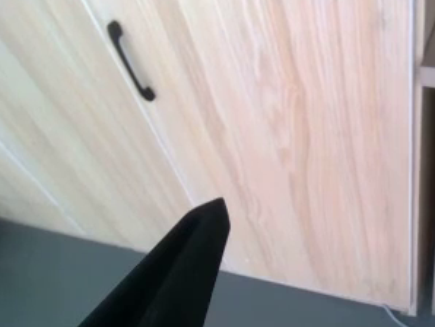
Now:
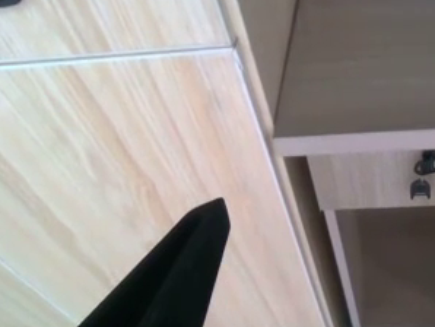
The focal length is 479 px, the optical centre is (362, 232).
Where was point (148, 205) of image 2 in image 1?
[294, 111]
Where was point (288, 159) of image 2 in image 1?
[426, 90]
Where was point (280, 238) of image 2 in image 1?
[398, 168]
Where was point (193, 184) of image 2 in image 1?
[338, 99]
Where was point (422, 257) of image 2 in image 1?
out of view
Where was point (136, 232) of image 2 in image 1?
[276, 136]
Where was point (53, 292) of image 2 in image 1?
[190, 180]
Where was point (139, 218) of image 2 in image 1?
[283, 122]
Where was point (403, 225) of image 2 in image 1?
out of view
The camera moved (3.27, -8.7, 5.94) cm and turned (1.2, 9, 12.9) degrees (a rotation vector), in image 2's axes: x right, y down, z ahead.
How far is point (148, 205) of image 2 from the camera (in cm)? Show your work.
Match in image 1: (294, 111)
Lens distortion: small
Corrected for the turn = (294, 111) rotated by (-1.2, -9, -12.9) degrees = (190, 144)
Shift in y = 144 - 205 = -61 px
Pixels from centre = 144 - 232 = -88 px
Depth = (focal length · move down - pixels from centre · move ahead) / shift = (479 · (-8.7) - (-88) · 5.94) / (-61) = (-4167.3 - (-522.72)) / (-61) = -3644.58 / (-61) = 59.7 cm
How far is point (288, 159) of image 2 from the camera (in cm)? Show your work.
Match in image 1: (426, 90)
Lens distortion: small
Corrected for the turn = (426, 90) rotated by (-1.2, -9, -12.9) degrees = (319, 99)
Shift in y = 99 - 159 = -60 px
Pixels from centre = 99 - 232 = -133 px
Depth = (focal length · move down - pixels from centre · move ahead) / shift = (479 · (-8.7) - (-133) · 5.94) / (-60) = (-4167.3 - (-790.02)) / (-60) = -3377.28 / (-60) = 56.3 cm
